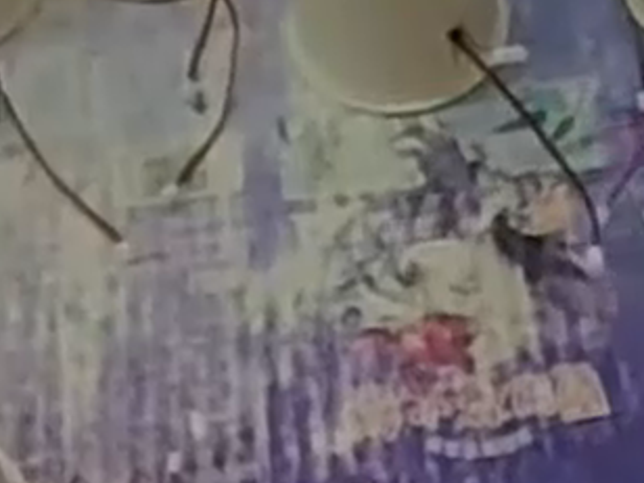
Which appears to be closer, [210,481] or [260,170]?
[210,481]

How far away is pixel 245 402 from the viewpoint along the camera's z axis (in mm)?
383

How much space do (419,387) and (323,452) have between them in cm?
2.6

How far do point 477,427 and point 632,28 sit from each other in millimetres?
119

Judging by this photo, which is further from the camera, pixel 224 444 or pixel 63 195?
pixel 63 195

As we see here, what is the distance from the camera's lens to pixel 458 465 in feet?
1.210

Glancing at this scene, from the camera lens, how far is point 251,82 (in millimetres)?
427

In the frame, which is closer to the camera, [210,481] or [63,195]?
[210,481]

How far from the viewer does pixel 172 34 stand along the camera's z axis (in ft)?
1.440

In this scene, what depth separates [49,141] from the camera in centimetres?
42.6

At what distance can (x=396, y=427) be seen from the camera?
37.4cm

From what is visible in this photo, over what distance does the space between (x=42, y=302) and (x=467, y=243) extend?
0.335ft

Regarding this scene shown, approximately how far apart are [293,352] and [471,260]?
0.047m

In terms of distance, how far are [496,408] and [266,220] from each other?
0.075 m

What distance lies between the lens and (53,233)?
41.2 cm

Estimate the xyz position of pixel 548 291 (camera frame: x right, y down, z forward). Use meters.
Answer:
(0.053, 0.012, 0.390)

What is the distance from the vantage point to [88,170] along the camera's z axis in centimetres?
42.0

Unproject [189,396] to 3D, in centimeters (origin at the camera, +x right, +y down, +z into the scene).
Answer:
(-3.0, 3.5, 38.6)

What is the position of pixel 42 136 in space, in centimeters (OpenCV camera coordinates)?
(-7.1, -2.7, 42.7)

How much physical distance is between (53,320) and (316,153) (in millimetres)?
76

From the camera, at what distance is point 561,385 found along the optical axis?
0.377 metres
